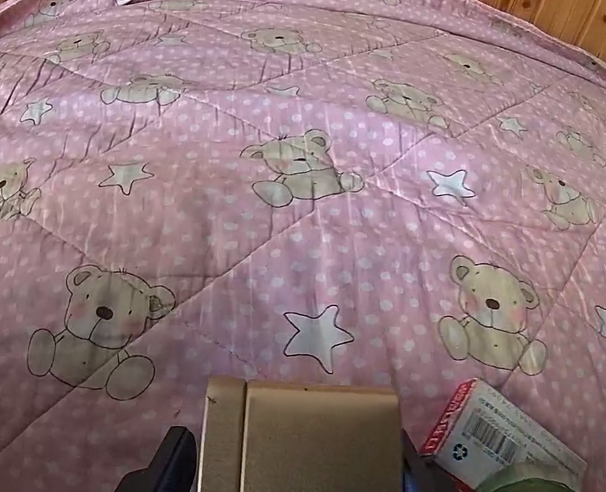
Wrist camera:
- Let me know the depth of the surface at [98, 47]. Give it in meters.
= 0.289
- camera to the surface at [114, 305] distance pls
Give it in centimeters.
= 15.3
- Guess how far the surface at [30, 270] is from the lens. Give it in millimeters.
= 159
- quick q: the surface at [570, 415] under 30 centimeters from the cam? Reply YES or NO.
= YES
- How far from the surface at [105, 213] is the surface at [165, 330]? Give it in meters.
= 0.075
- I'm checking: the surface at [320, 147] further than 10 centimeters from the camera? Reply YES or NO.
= YES
